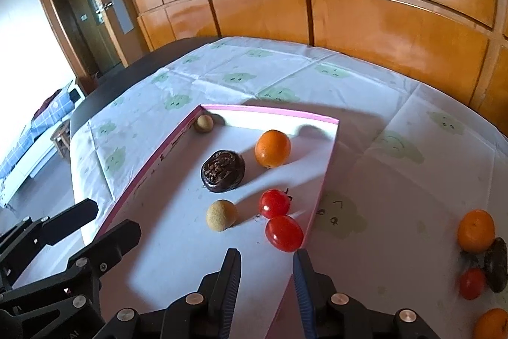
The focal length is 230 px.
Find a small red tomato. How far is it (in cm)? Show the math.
Pixel: (282, 230)
Edge pixels: (273, 245), (296, 222)
Span in the image = sqrt((296 - 273)**2 + (245 - 222)**2) = 33 px
Actual span ~ 2.5 cm
Depth = focal length * actual span / span in the image = 230 * 2.5 / 33 = 17.4 cm
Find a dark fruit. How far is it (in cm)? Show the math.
Pixel: (222, 171)
Edge pixels: (201, 178), (244, 163)
Span in the image = sqrt((244 - 201)**2 + (178 - 163)**2) = 46 px
Actual span ~ 4.4 cm
Depth = focal length * actual span / span in the image = 230 * 4.4 / 46 = 22.0 cm
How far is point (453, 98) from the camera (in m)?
0.292
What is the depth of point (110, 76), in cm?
255.8
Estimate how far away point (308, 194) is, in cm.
21.0
